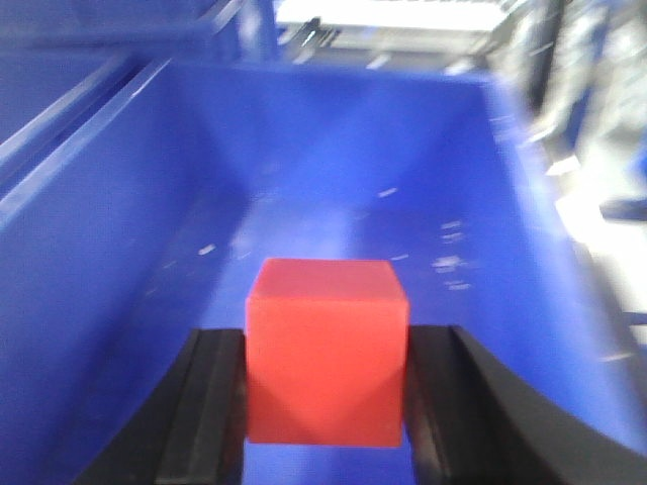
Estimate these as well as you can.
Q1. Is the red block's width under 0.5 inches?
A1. Nope

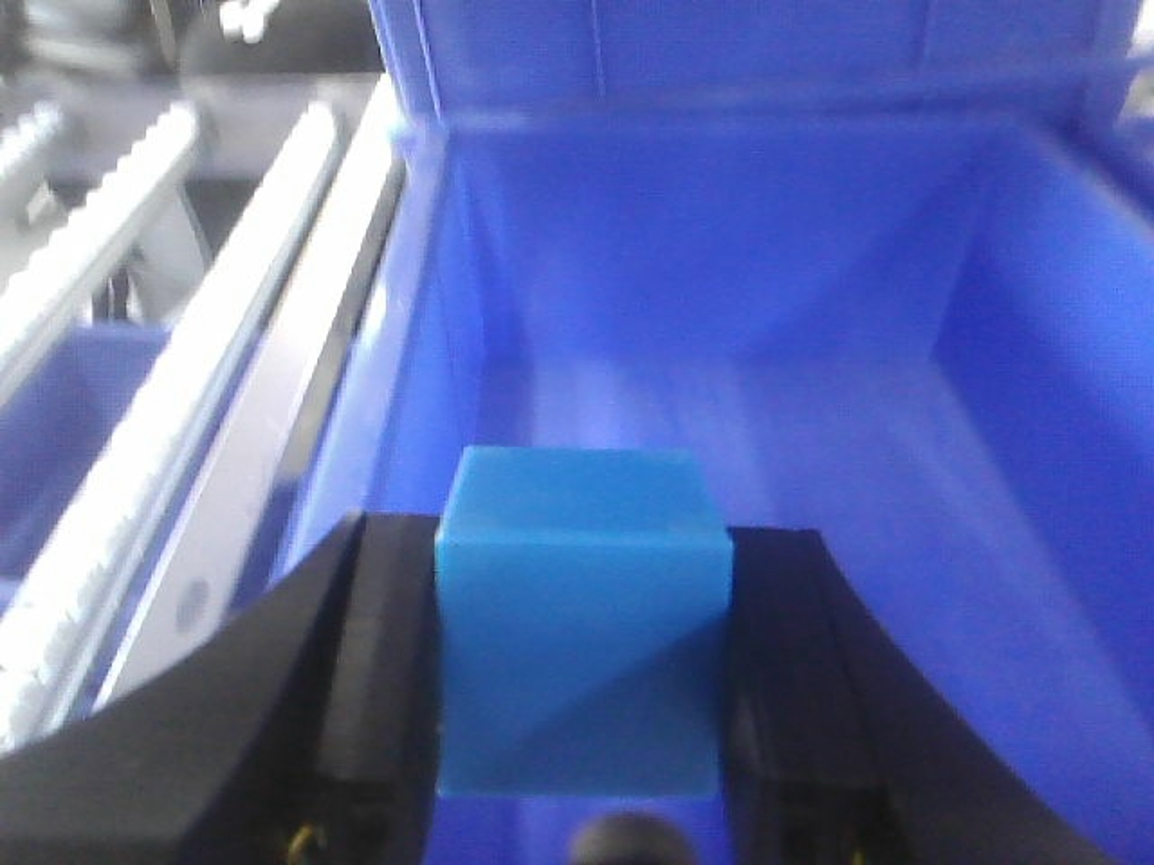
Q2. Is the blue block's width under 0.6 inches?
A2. Nope

